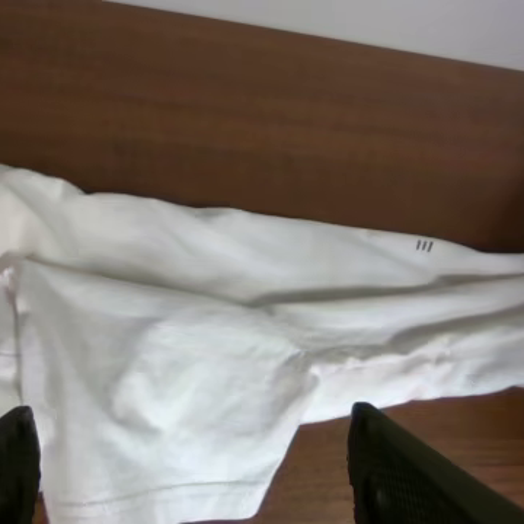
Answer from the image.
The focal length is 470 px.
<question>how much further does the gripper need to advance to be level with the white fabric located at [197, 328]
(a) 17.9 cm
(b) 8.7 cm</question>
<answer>(a) 17.9 cm</answer>
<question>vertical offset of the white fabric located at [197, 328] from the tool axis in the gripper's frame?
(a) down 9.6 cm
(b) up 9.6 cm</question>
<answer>(a) down 9.6 cm</answer>
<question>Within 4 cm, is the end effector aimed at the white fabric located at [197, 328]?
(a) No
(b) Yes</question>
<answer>(a) No</answer>
